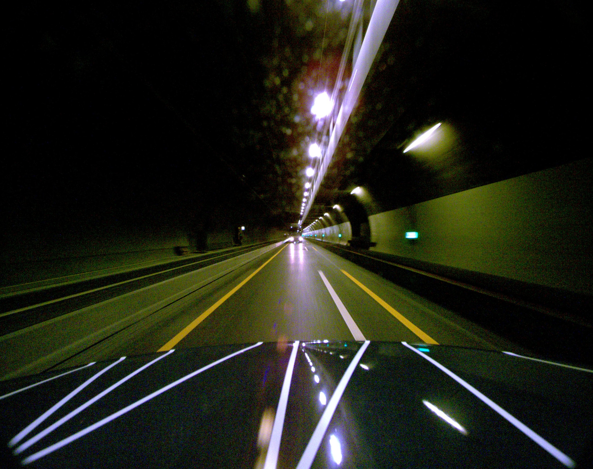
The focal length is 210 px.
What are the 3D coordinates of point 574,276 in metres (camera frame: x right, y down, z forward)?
(6.37, 0.90, 4.80)

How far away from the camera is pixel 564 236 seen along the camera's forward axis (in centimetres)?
504

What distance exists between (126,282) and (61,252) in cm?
372

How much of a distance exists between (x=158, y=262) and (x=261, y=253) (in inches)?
273

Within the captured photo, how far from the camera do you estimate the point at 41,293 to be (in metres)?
7.03

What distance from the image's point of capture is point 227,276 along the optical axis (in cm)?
867

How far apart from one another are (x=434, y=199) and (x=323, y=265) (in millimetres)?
6041

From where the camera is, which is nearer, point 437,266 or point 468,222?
point 468,222

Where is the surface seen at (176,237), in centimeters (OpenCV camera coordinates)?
(-1032, 7, 1771)

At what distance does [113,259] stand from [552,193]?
17.8 metres

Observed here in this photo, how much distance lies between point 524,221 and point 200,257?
18176mm

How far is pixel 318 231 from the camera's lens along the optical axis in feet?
207

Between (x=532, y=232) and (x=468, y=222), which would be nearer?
(x=532, y=232)

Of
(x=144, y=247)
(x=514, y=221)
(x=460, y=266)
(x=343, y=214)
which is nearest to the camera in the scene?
(x=514, y=221)

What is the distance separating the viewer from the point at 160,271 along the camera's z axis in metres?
10.6

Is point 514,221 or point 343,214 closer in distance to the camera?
point 514,221

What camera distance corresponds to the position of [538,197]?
5.48 meters

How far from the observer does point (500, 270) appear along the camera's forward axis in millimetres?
6513

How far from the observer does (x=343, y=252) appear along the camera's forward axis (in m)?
18.0

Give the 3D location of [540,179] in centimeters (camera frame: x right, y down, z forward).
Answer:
(619, -146, 530)

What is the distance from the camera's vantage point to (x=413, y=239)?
460 inches

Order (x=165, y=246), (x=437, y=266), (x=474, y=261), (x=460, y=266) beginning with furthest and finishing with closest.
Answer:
(x=165, y=246) → (x=437, y=266) → (x=460, y=266) → (x=474, y=261)

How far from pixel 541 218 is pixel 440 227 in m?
4.05
